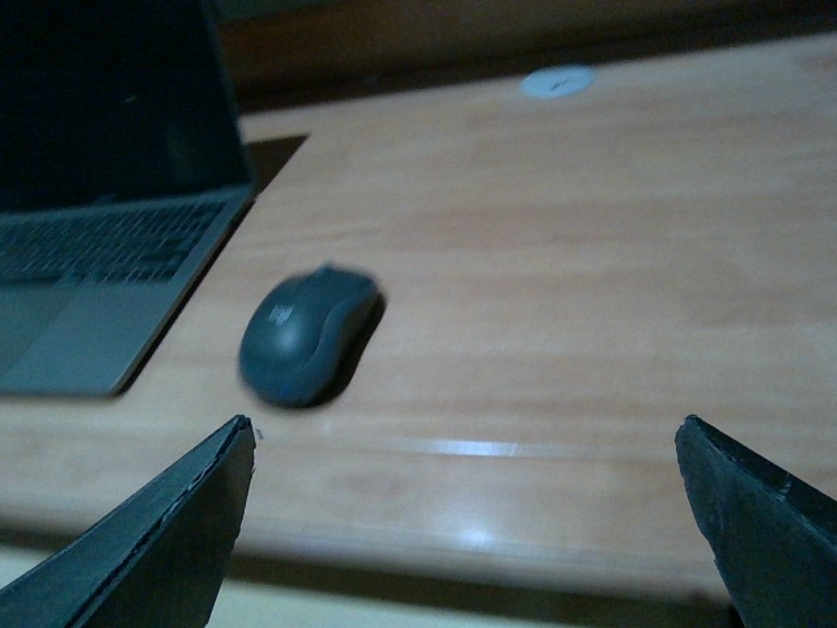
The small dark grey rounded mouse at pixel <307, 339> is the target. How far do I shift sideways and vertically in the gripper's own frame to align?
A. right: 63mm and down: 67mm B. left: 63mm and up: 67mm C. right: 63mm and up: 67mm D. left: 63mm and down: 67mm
D
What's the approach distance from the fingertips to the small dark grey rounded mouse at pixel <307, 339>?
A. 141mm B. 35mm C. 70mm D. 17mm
A
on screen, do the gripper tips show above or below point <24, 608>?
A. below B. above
B
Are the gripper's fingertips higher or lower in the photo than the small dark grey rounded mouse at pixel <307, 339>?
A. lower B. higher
A
